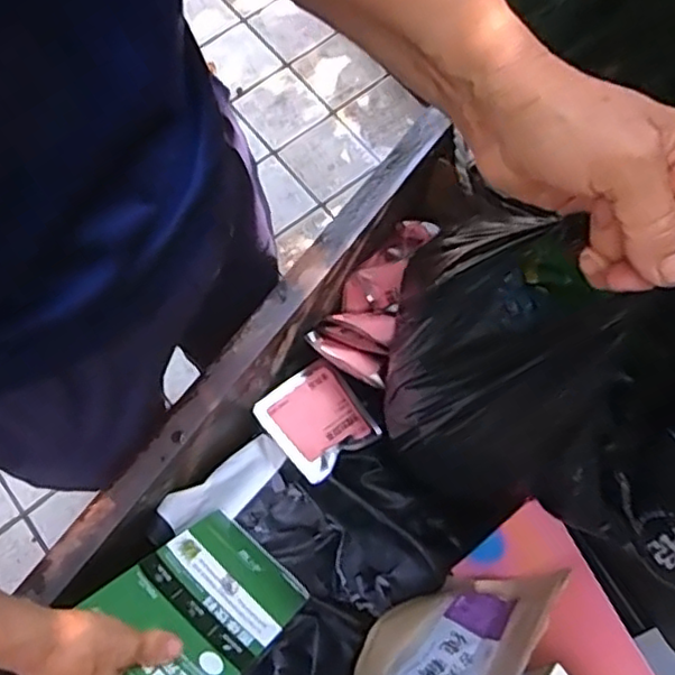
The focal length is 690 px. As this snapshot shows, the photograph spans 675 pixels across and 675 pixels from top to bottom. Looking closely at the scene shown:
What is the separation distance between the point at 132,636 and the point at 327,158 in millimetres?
1200

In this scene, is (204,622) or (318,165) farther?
(318,165)

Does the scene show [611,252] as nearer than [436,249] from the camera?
Yes

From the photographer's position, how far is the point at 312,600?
660 mm

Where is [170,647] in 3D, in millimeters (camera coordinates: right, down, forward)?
(-124, 231, 498)

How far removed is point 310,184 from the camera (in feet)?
4.857

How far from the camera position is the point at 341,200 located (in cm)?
147.9

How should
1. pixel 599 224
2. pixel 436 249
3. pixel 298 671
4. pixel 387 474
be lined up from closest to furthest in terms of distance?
pixel 599 224 → pixel 436 249 → pixel 298 671 → pixel 387 474

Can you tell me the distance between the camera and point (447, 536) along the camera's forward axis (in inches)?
27.59

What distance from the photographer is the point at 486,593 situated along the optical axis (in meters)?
0.583

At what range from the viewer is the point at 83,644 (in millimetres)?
429

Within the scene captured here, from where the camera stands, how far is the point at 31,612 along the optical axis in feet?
1.333

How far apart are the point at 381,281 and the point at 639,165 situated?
0.471m

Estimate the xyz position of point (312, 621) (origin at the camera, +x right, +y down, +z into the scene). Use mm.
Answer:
(-25, 268, 645)

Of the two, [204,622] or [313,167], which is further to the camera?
[313,167]

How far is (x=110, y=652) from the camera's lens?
0.444 m

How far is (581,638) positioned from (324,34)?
1.416 metres

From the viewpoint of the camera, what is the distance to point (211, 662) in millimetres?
525

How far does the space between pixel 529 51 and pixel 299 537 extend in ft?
1.733

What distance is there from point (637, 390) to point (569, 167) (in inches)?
10.42

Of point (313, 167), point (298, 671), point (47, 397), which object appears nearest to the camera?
point (47, 397)

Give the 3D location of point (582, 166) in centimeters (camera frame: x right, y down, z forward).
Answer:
(9.6, -6.8, 28.8)

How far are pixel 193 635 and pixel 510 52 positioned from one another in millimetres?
467
